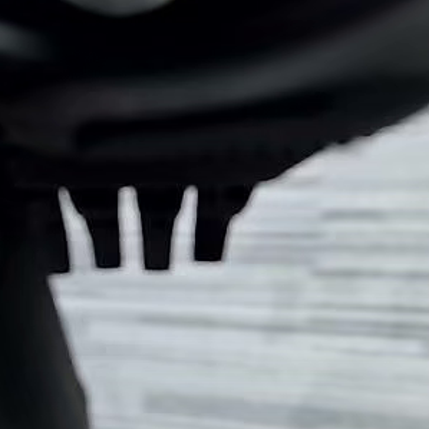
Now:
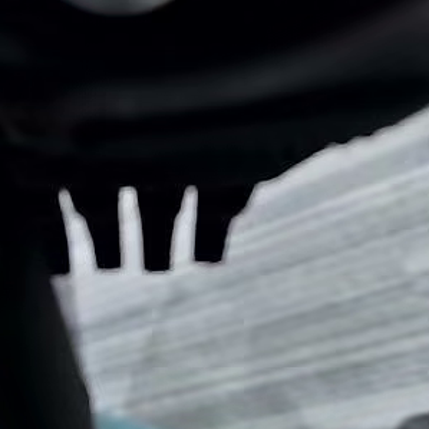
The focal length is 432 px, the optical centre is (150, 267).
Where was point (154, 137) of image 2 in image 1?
on the gripper
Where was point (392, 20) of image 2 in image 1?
on the gripper
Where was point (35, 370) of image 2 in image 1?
on the gripper
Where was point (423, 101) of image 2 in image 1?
on the gripper
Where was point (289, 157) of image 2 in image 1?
on the gripper
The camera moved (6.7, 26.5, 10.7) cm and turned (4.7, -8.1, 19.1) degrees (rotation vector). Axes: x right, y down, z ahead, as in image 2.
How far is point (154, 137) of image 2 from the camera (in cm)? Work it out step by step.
Match in image 1: it moves with the camera, so can't triangulate
Estimated depth ~ 6.0 cm
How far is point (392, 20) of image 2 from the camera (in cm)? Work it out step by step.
Match in image 1: it moves with the camera, so can't triangulate
Estimated depth ~ 4.8 cm
